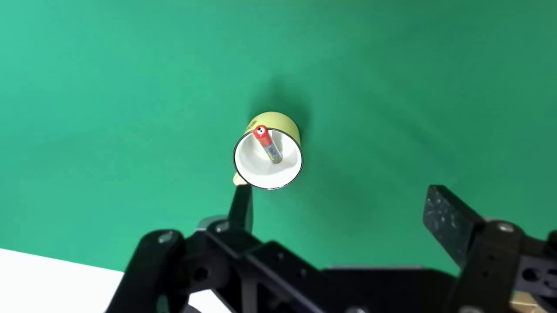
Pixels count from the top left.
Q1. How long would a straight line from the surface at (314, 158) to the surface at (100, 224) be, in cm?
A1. 42.7 centimeters

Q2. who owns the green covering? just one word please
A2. unknown

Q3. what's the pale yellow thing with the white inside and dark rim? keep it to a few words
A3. a mug with a handle

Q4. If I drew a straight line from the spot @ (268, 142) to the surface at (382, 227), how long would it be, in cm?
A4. 28.8 centimeters

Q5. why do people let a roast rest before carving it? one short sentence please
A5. resting helps the meat hold on to its juices when it's cut.

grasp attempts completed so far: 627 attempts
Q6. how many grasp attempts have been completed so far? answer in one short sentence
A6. 627 grasp attempts have been completed so far.

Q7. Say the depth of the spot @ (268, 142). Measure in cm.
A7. 43.6 centimeters

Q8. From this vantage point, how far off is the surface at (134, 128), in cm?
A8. 51.5 centimeters

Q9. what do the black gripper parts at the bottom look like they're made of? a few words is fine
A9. mostly black plastic

